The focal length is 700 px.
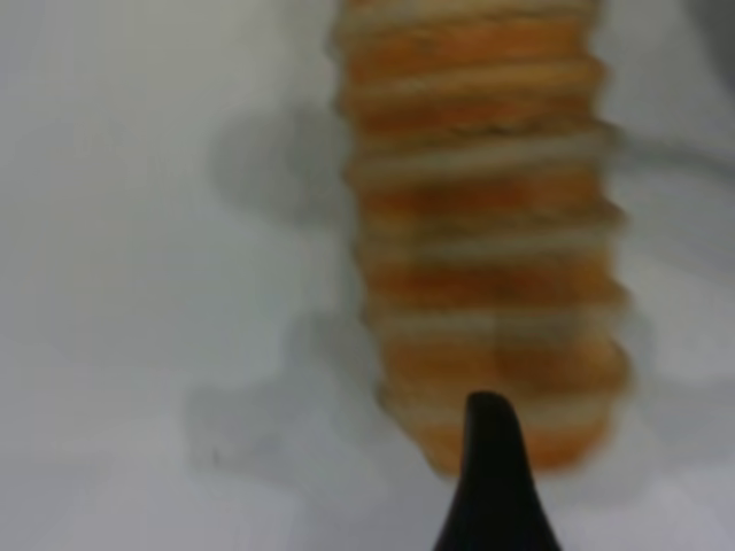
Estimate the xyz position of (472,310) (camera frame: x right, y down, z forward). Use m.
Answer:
(0.022, 0.006, 0.156)

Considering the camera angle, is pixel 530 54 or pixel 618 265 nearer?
pixel 530 54

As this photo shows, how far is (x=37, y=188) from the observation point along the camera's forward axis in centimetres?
19.5

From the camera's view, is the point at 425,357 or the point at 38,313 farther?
the point at 38,313

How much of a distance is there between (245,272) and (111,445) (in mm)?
63

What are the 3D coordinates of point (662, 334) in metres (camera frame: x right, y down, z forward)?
(0.080, 0.014, 0.197)

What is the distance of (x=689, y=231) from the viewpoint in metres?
0.194

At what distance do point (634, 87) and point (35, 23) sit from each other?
0.162 meters

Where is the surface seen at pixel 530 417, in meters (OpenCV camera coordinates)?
(0.035, 0.030, 0.160)

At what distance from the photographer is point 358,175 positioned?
0.161 m

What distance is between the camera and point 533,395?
0.159 meters

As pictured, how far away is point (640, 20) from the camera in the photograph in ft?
0.620

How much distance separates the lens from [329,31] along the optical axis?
0.626 feet

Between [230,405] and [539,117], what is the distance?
11.5cm

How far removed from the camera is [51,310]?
0.198 m

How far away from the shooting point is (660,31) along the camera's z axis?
0.189 metres

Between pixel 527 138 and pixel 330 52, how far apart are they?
0.222 feet

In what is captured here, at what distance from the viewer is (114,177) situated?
0.637 ft

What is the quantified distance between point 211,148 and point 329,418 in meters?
0.082

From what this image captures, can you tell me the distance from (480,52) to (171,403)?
126mm

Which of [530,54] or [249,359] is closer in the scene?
[530,54]
